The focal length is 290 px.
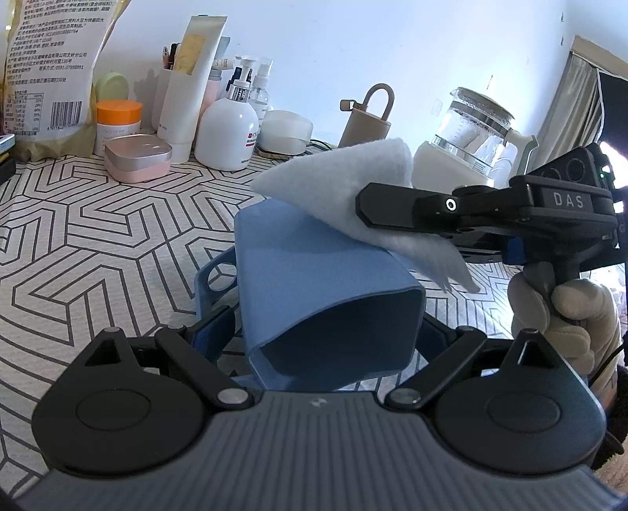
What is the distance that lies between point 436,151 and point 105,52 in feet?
1.83

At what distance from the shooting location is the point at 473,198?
0.11m

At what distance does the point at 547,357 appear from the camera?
6.5cm

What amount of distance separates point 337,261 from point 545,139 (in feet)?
8.91

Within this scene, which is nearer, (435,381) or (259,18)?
(435,381)

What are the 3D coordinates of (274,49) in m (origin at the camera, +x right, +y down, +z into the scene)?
(-0.077, -0.352, 0.437)

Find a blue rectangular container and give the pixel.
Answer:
(314, 283)

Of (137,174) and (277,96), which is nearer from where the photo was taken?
(137,174)

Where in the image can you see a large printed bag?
(51, 71)

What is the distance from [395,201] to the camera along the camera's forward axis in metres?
0.12

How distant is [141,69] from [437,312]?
0.50 metres

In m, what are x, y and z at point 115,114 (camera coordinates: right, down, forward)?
(-0.226, -0.148, 0.247)

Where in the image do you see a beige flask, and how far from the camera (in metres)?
(365, 122), 0.473 metres

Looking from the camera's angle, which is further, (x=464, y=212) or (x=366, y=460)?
(x=464, y=212)

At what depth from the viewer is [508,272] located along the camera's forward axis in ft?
1.38

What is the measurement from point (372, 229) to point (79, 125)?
1.078ft

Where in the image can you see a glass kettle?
[471,130]

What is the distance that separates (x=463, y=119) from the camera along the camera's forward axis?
1.414 ft

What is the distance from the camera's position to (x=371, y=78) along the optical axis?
23.68 inches

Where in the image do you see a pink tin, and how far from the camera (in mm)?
(137, 155), 240 mm

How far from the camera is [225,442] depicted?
46mm

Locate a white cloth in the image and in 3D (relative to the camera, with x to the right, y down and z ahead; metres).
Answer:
(345,189), at (0.012, -0.024, 0.121)

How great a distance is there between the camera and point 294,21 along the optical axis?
0.42 meters
